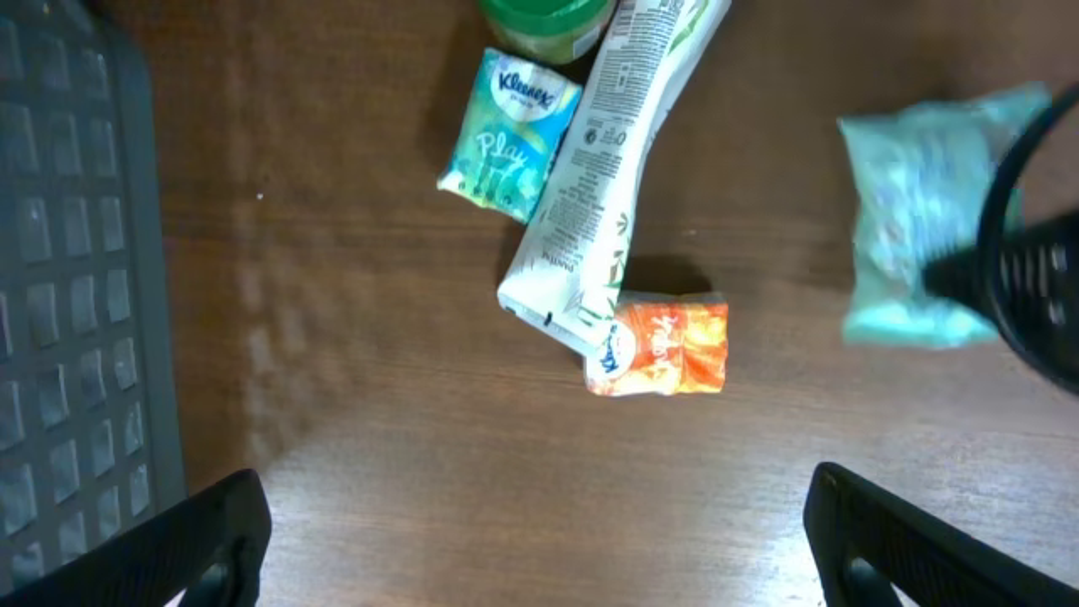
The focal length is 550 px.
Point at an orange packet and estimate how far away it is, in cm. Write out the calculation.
Pixel: (663, 348)
Edges: (611, 344), (727, 344)
Span in the image = 727 - 611 = 116 px
Actual span ≈ 6.1 cm
Depth = focal length · actual span / span in the image = 550 · 6.1 / 116 = 28.9 cm
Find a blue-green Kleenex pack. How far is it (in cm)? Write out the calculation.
Pixel: (511, 130)
Edges: (479, 206), (536, 64)
Span in the image = √((536 - 479)² + (206 - 64)²) = 153 px
Actual span ≈ 7.5 cm
Depth = focal length · actual span / span in the image = 550 · 7.5 / 153 = 27.0 cm
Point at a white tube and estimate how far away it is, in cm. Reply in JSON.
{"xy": [601, 186], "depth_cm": 25.8}
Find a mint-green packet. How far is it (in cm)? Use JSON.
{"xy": [921, 220], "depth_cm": 25.3}
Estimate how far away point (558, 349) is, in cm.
32.2
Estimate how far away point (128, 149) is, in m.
0.290
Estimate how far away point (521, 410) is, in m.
0.330
